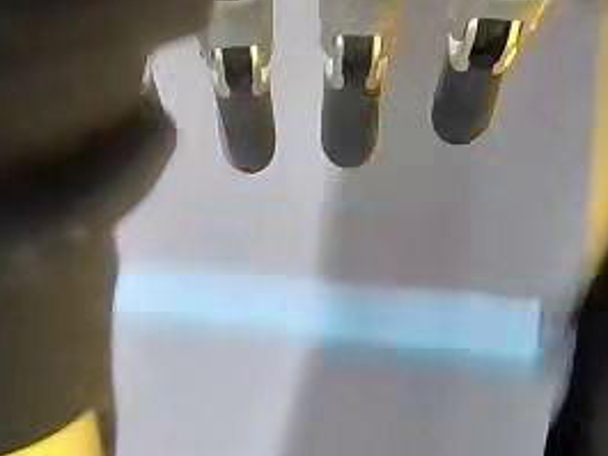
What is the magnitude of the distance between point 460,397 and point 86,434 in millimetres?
521

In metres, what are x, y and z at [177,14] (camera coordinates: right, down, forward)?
(-0.011, -0.019, 0.063)

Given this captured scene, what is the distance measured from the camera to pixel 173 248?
0.690 metres

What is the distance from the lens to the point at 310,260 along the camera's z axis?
65.2 centimetres

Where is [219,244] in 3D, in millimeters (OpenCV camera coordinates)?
(-84, 16, 680)

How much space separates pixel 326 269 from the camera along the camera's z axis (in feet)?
2.114

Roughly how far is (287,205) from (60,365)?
61.2cm

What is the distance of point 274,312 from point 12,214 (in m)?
0.583

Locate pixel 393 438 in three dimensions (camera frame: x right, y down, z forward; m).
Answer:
(0.074, 0.175, 0.563)

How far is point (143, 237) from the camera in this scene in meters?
0.702

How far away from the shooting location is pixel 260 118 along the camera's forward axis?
0.183 m

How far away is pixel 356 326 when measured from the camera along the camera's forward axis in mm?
614

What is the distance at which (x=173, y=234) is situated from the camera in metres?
0.697

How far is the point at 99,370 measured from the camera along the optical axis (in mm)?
82

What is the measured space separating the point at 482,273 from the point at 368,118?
0.452 m

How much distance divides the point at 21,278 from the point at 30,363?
0.012 m

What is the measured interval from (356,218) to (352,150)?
1.538 ft

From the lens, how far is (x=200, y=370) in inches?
24.64
